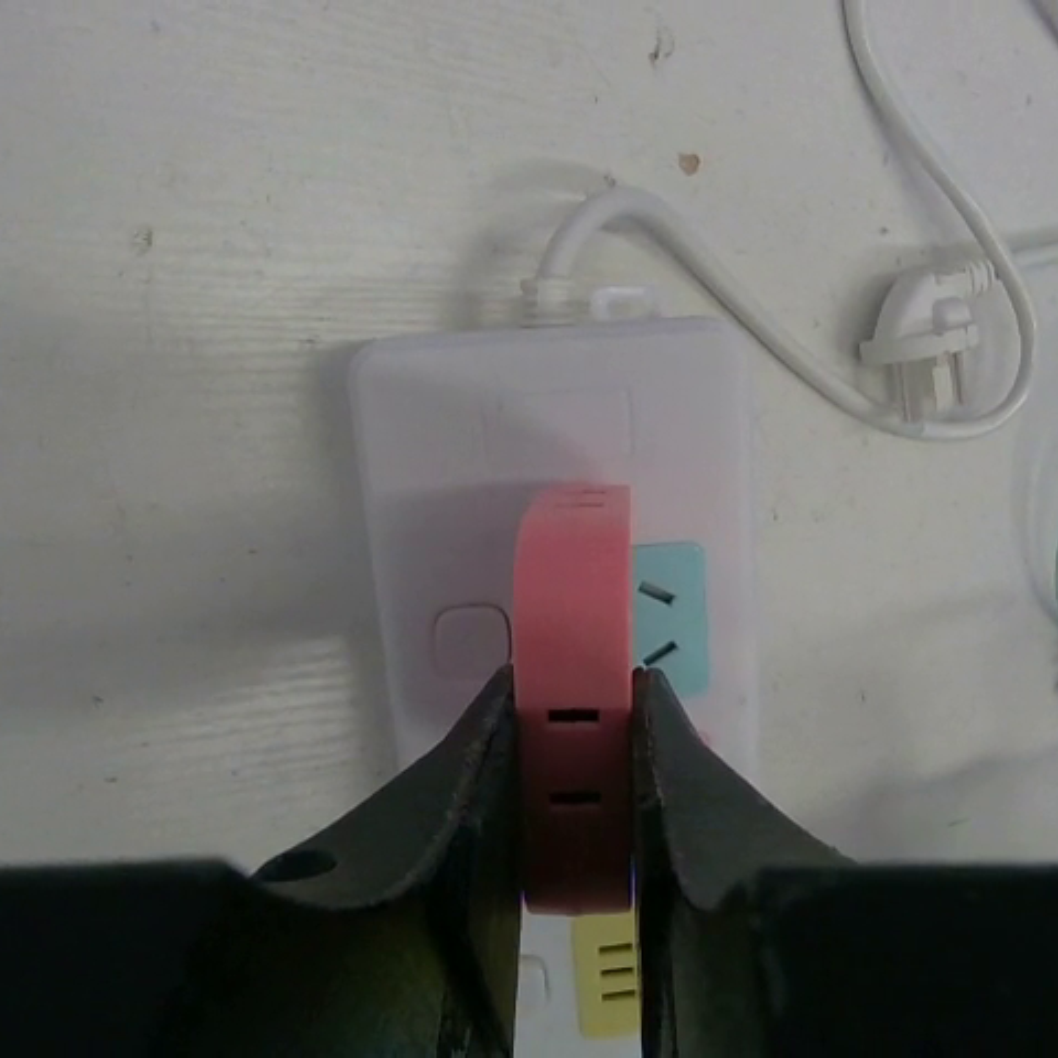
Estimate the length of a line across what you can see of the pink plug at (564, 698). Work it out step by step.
Physical span ≈ 1.6 cm
Edges: (516, 698), (631, 698)
Span in the image = 631 - 516 = 115 px
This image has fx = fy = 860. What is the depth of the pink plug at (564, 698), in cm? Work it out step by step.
Depth = focal length * physical span / span in the image = 860 * 1.6 / 115 = 12.0 cm
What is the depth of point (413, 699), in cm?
17.6
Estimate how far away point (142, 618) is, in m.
0.17
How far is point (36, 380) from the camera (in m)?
0.16
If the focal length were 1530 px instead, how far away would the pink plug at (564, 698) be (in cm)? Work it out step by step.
Depth = focal length * physical span / span in the image = 1530 * 1.6 / 115 = 21.3 cm
